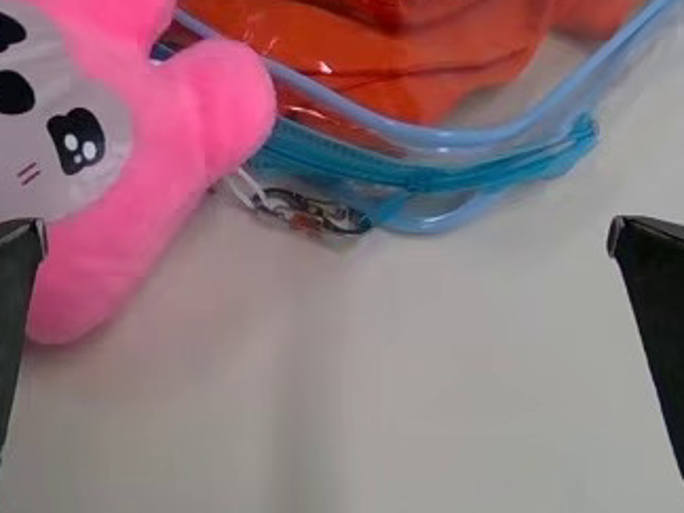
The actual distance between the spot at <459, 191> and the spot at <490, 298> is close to 3 centimetres.
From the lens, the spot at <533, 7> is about 27 centimetres away.
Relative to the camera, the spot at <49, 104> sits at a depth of 17 centimetres.
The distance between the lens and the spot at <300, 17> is 25 centimetres.
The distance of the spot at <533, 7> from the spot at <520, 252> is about 8 centimetres.
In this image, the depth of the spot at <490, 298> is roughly 24 centimetres.
